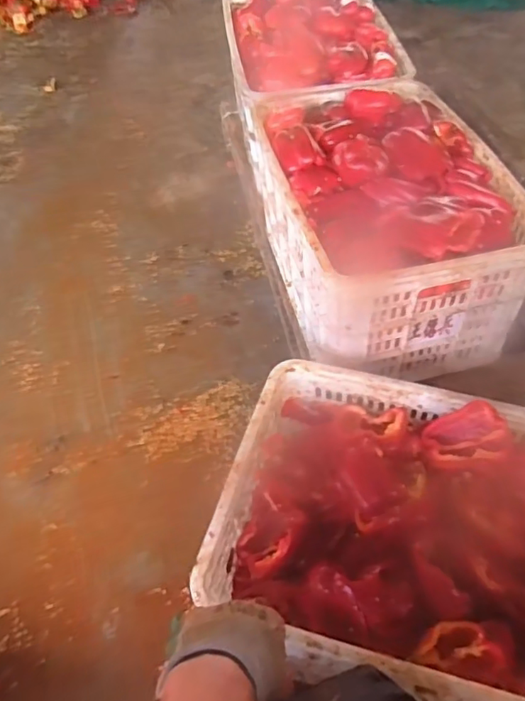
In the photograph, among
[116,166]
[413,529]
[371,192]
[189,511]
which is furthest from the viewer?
[116,166]

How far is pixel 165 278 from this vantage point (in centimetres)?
131.3

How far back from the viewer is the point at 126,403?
1123mm

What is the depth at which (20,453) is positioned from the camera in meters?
1.084

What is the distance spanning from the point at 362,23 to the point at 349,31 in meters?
0.043

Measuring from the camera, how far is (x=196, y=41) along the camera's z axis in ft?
6.775

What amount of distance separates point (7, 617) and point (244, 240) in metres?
0.915

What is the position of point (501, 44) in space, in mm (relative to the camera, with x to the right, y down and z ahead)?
(864, -1108, 1857)

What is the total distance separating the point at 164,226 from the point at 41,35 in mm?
1307

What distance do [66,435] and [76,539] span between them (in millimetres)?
200

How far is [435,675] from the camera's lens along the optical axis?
56.2cm

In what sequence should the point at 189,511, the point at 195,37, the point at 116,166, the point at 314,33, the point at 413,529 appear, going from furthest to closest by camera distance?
the point at 195,37
the point at 116,166
the point at 314,33
the point at 189,511
the point at 413,529

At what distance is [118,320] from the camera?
1245mm

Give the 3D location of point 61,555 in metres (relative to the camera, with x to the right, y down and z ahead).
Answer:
(-0.328, 0.335, 0.972)

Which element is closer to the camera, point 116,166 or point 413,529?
point 413,529

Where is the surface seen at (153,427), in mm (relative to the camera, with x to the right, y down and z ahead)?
(-203, 143, 1087)

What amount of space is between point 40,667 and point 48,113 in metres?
1.582

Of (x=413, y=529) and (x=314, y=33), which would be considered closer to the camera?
(x=413, y=529)

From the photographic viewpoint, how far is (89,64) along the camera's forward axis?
1.992m

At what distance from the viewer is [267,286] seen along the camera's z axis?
129.7cm

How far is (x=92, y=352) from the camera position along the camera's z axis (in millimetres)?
1205

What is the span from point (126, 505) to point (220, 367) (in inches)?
12.73
